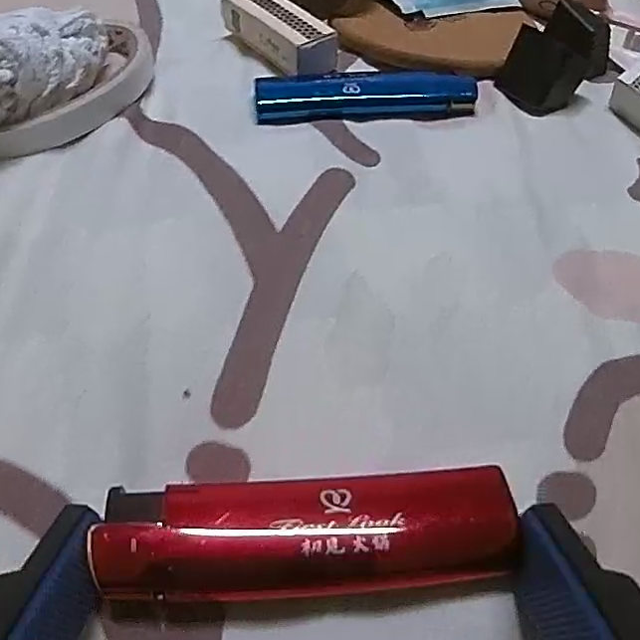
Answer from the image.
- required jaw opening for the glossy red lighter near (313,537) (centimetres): 2
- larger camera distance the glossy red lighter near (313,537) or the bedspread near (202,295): bedspread
